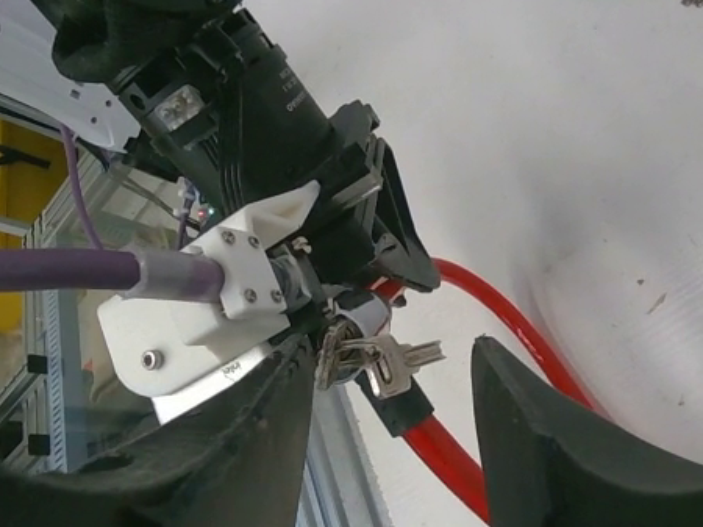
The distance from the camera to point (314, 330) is 6 in.
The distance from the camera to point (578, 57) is 16 in.
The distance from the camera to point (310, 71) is 25 in.
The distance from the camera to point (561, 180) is 16 in.
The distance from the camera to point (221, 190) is 9 in.
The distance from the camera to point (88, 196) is 39 in.
